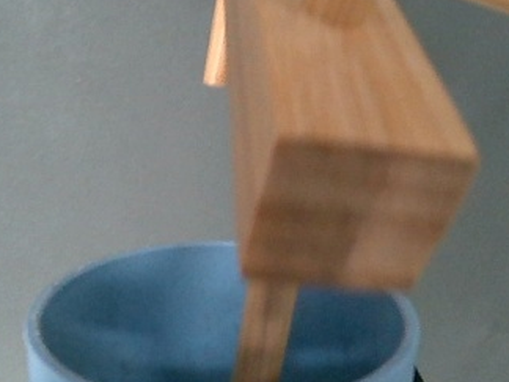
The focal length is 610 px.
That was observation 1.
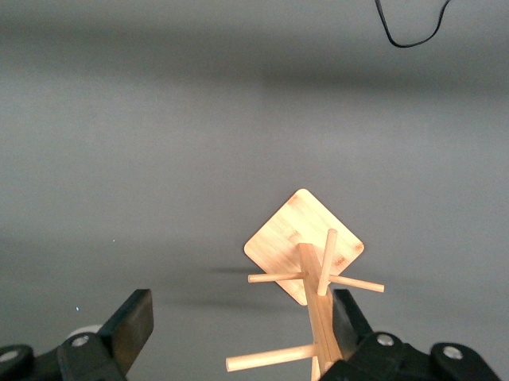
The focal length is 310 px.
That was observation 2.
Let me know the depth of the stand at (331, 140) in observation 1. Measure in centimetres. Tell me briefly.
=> Estimated at 6.8 cm.
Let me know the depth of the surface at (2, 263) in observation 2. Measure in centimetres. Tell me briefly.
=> Depth: 60.4 cm.
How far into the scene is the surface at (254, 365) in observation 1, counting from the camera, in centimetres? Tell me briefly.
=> Around 10.5 cm.
